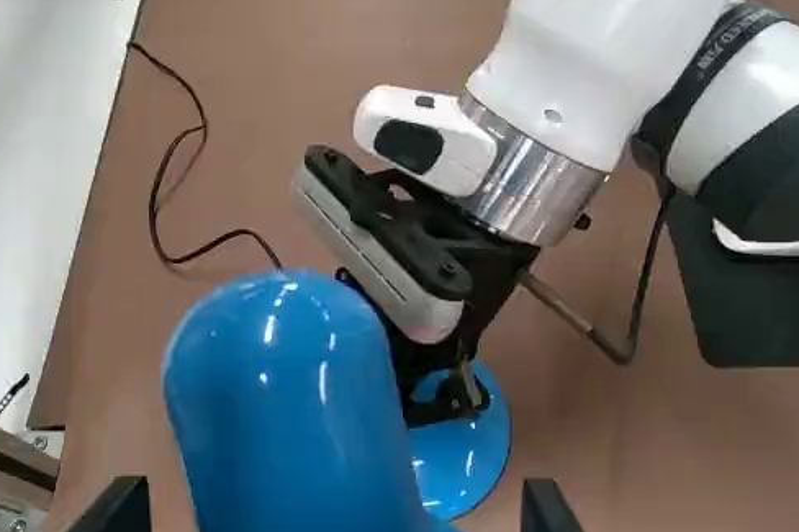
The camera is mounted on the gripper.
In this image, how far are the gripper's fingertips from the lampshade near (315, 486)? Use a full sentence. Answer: The straight-line distance between the gripper tips and the lampshade near (315, 486) is 0.020 m.
